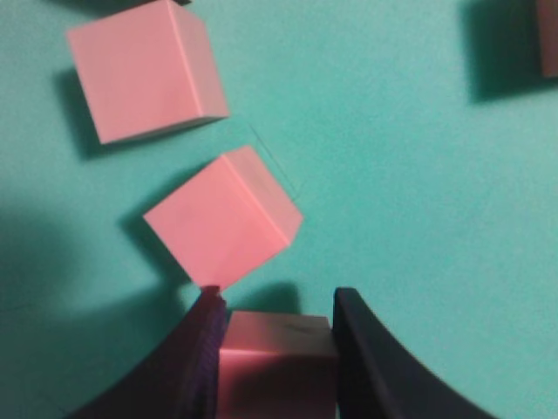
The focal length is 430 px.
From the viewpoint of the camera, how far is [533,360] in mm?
140

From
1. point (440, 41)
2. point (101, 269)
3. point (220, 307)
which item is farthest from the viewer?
point (101, 269)

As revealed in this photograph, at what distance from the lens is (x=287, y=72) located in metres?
0.13

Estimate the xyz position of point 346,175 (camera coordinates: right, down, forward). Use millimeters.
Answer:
(21, -6, 136)

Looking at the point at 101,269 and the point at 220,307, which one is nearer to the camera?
the point at 220,307

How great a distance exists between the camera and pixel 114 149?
142 mm

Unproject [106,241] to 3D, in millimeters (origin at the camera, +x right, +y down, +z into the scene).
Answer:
(-60, 16, 148)

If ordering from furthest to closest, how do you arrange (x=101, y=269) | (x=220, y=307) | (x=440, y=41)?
(x=101, y=269) > (x=440, y=41) > (x=220, y=307)

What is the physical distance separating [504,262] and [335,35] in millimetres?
88

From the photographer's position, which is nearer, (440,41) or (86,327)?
(440,41)

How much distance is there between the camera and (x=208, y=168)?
0.361ft

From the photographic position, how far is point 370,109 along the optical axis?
0.13 metres

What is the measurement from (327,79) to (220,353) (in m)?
0.08

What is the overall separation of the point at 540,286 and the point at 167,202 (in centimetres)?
11.6

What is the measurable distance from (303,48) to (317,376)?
0.09 meters

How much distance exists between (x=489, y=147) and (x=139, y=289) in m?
0.12

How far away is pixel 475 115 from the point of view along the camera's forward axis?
0.420ft

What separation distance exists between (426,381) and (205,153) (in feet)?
0.31

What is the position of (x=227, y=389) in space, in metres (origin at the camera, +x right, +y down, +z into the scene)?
(-0.013, 0.047, 0.102)

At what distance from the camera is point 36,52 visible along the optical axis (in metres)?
0.14

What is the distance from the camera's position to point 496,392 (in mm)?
143

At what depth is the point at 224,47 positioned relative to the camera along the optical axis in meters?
0.14
